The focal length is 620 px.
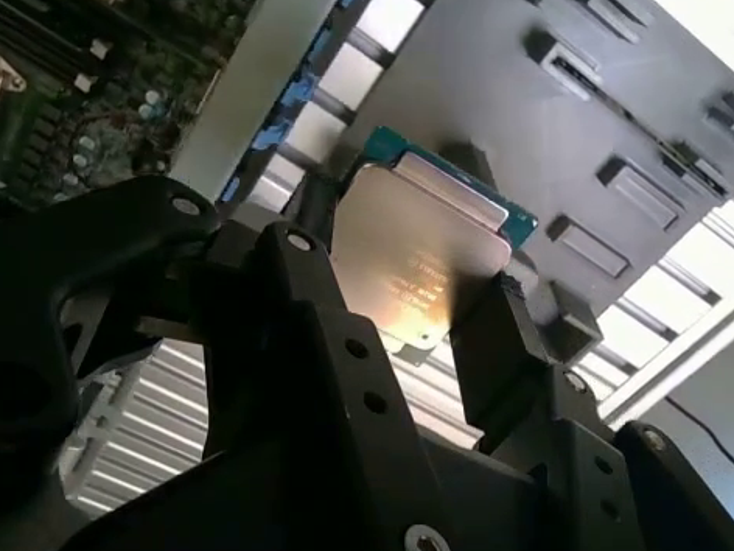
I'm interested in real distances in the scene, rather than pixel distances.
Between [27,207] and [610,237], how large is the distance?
1.193 feet

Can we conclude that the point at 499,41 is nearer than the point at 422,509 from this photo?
No

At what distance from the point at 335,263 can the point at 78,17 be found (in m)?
0.25

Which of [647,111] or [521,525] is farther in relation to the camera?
[647,111]

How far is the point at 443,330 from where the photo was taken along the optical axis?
0.507 feet

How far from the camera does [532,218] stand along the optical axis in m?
0.14

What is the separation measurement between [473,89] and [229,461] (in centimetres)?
31.3

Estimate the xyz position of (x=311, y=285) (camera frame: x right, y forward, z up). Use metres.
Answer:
(-0.009, 0.099, -0.002)

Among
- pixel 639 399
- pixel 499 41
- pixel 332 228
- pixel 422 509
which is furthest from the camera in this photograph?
pixel 639 399

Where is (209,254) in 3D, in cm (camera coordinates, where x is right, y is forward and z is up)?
(-2.7, 10.5, 0.4)

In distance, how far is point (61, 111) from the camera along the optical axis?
343 mm

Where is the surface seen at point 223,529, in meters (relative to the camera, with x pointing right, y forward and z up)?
(-0.015, 0.066, -0.027)

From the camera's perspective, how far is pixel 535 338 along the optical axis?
0.13 metres

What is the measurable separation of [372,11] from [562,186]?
15.3cm

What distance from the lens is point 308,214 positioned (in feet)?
0.42

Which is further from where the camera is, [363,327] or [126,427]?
[126,427]

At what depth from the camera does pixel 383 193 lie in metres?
0.14

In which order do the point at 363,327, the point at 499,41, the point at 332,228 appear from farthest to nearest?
the point at 499,41, the point at 332,228, the point at 363,327

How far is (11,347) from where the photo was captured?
0.07 metres

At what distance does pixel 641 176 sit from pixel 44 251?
0.36 metres

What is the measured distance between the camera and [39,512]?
0.206ft

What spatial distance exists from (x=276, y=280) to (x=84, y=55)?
27.7 cm

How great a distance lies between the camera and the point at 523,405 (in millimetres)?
122
